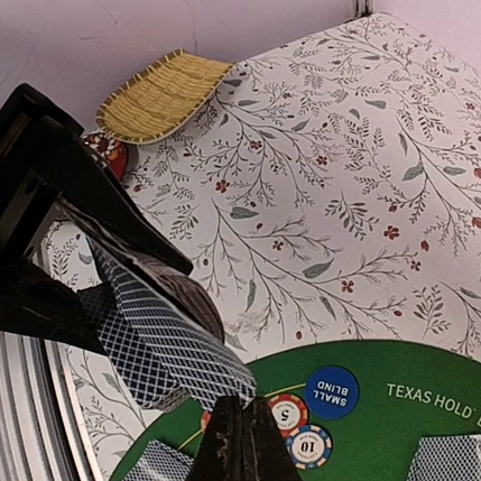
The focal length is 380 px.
Q1. How far forward is the blue button at pixel (331,388), measured from the fingertips along where the gripper points?
A1. 15 cm.

Q2. so is the blue button at pixel (331,388) left of the tool tip or what
A2. Nope.

